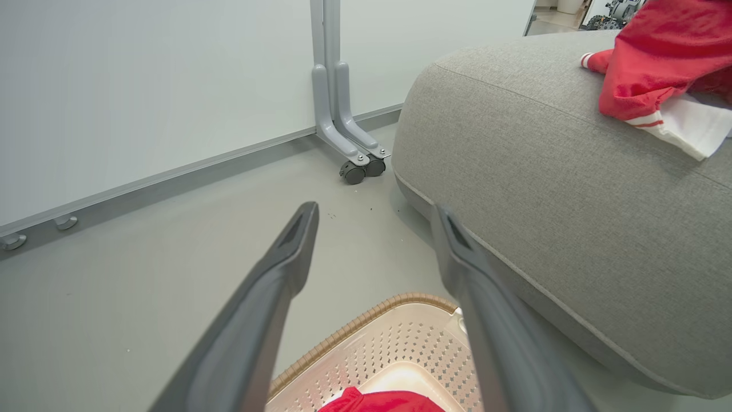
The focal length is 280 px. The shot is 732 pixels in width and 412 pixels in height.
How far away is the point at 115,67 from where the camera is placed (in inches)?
17.44

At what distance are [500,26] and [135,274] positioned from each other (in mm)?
1322

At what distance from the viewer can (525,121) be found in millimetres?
342

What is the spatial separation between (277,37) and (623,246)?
2.210 ft

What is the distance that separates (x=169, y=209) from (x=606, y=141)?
764 millimetres

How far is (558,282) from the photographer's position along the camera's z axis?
0.357 m

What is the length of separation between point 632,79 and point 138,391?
0.694m

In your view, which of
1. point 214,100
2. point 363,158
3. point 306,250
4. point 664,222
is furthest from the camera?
point 363,158

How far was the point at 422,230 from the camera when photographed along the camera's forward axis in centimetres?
60.7

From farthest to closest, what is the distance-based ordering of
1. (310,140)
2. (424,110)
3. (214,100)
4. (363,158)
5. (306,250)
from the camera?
(310,140) → (363,158) → (214,100) → (424,110) → (306,250)

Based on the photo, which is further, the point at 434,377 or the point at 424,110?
the point at 424,110

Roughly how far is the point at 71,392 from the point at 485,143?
65.6 cm

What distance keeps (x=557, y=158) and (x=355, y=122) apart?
21.96 inches

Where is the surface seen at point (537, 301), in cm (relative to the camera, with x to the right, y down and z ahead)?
(25.3, 15.4, 40.4)

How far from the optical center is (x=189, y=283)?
1.572 feet

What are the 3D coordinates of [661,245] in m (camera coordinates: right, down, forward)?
(0.289, 0.048, 0.260)

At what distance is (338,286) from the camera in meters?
0.493

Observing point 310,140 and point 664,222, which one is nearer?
point 664,222

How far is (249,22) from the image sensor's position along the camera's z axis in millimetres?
536

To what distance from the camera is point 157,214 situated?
594mm

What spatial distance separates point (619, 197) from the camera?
279 millimetres

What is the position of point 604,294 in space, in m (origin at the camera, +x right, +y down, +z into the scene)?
(0.277, 0.114, 0.314)

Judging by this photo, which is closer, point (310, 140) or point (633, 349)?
point (633, 349)
